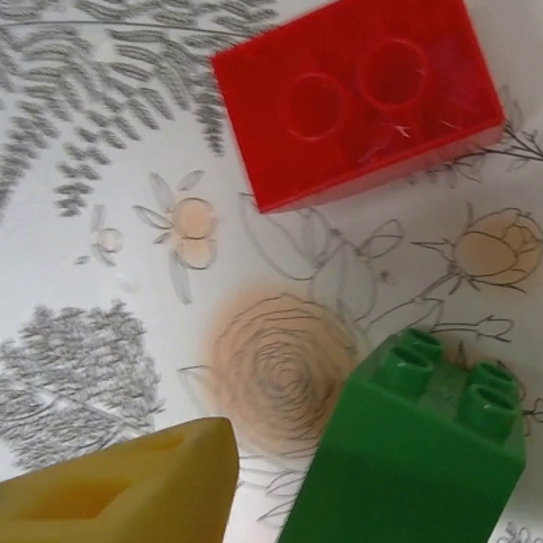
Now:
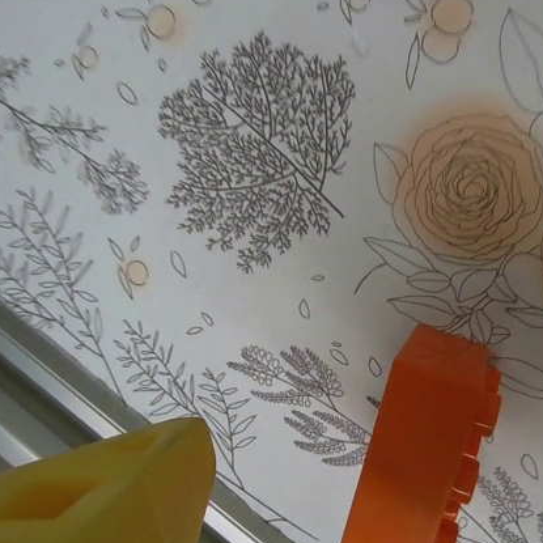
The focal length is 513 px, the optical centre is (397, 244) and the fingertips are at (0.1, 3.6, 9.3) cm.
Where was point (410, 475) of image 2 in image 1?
out of view
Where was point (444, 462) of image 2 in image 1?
out of view
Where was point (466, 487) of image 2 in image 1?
out of view
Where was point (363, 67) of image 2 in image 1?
[140, 301]
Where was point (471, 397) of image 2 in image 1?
out of view
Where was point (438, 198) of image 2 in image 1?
[259, 398]
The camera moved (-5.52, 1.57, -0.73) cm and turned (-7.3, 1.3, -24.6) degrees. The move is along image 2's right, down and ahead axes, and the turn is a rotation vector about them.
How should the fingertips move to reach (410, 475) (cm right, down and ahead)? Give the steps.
Same point in image 1: out of view, so can't triangulate
Depth ≈ 10.4 cm
Right of the camera = (x - centre x) · depth / focal length = (410 - 397) · 10.4 / 513 = 0.3 cm
Down from the camera = (y - centre y) · depth / focal length = (475 - 244) · 10.4 / 513 = 4.7 cm
From the fingertips = (right, down, depth) - fingertips = (0.3, 4.7, 10.4) - (0.1, 3.6, 9.3) = (0.2, 1.1, 1.1) cm
Between the fingers? maybe
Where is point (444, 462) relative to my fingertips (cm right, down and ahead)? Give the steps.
Same point in image 1: out of view, so can't triangulate
Depth ≈ 10.2 cm
Right of the camera = (x - centre x) · depth / focal length = (444 - 397) · 10.2 / 513 = 0.9 cm
Down from the camera = (y - centre y) · depth / focal length = (462 - 244) · 10.2 / 513 = 4.3 cm
From the fingertips = (right, down, depth) - fingertips = (0.9, 4.3, 10.2) - (0.1, 3.6, 9.3) = (0.8, 0.7, 0.9) cm
Between the fingers? maybe
